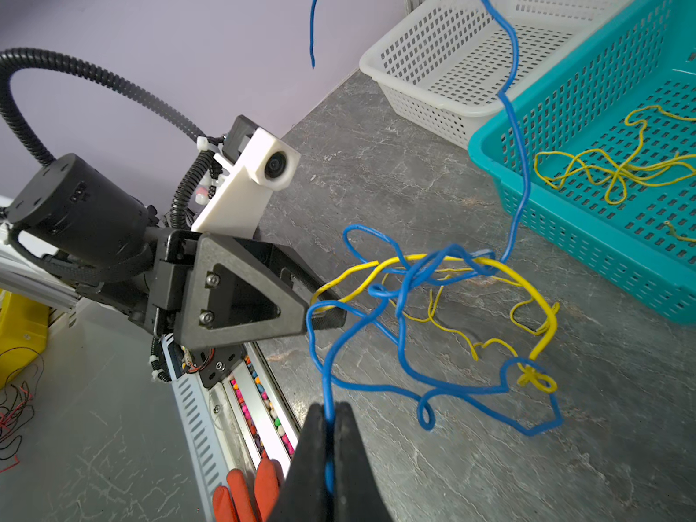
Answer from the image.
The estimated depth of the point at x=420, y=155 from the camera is 48.0 cm.
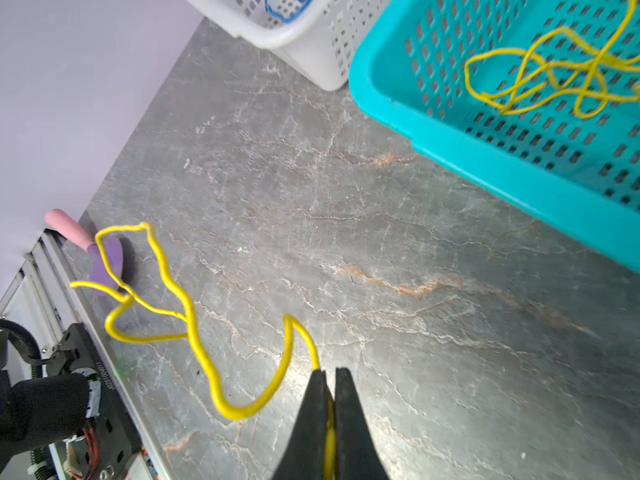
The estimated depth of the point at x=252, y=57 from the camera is 36.4 cm.
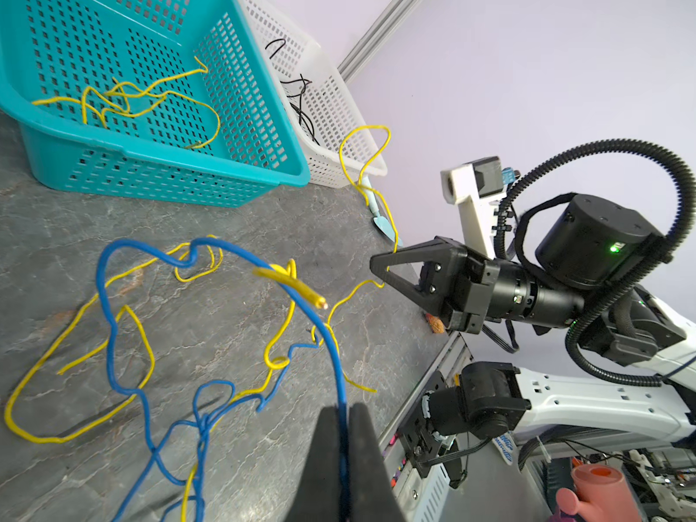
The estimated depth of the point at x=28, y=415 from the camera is 17.8 cm.
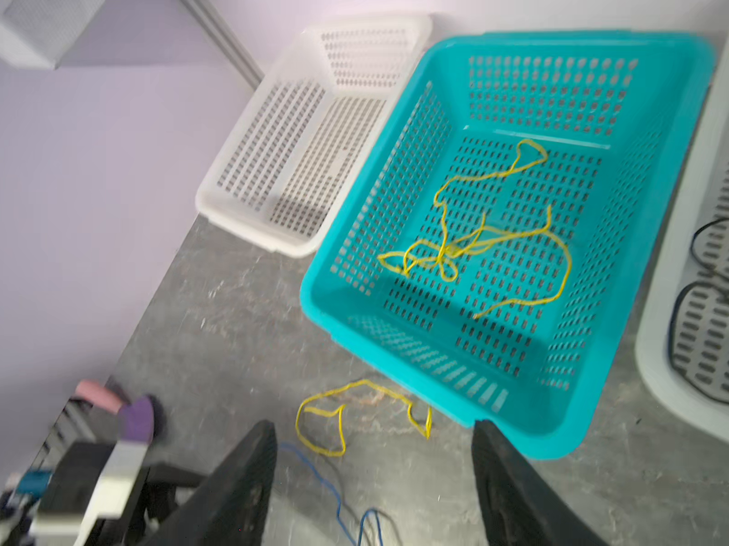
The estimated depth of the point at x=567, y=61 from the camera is 29.9 cm.
